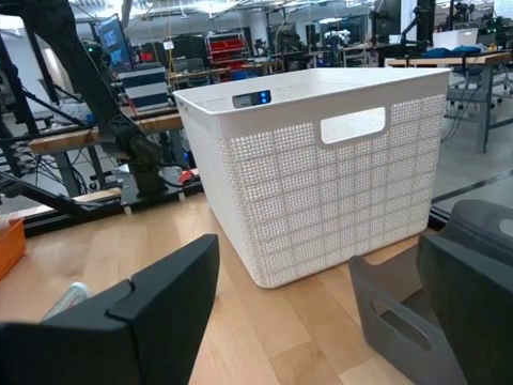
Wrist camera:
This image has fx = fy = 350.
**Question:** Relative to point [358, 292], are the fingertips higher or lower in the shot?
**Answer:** higher

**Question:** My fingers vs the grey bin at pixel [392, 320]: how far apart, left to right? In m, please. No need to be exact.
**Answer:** 0.07 meters to the right

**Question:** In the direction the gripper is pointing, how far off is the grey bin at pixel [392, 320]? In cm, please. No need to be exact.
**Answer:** 13 centimeters

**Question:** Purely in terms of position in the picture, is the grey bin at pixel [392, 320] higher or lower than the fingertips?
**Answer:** lower

